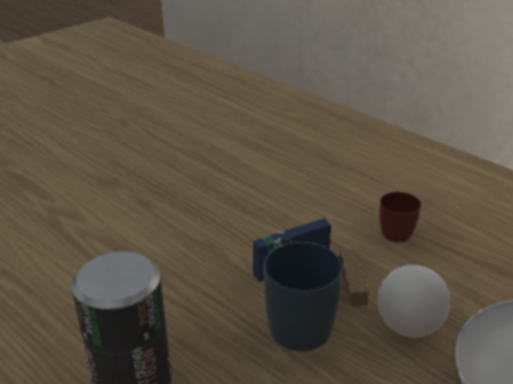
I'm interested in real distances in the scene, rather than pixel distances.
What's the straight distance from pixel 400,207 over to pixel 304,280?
18.5 cm

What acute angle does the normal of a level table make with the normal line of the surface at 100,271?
0°

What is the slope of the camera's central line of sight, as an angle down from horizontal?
32°

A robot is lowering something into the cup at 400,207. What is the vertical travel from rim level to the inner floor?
3.5 cm

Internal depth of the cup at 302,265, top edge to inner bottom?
7.4 cm

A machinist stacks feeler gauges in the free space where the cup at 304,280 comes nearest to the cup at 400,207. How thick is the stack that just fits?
13.6 cm

